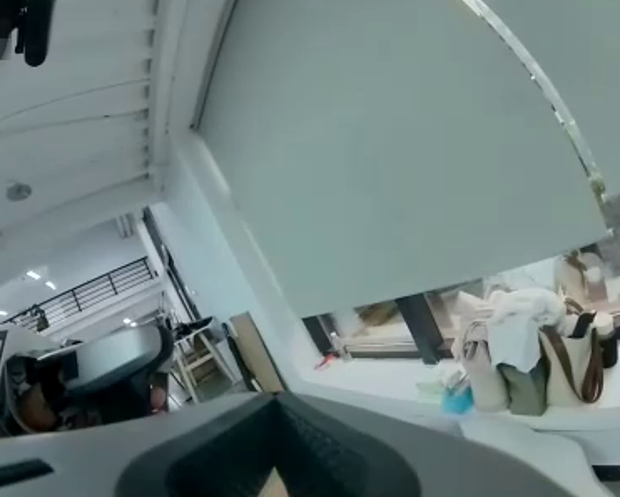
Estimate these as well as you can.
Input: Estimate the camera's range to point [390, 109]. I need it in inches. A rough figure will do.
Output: roughly 33 inches
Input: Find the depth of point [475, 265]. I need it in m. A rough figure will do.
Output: roughly 0.78 metres
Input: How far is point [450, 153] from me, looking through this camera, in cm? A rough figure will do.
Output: roughly 74 centimetres
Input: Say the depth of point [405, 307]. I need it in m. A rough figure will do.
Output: roughly 1.11 metres
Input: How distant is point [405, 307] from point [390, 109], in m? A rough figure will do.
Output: roughly 0.81 metres
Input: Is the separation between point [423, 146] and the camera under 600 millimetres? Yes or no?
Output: no
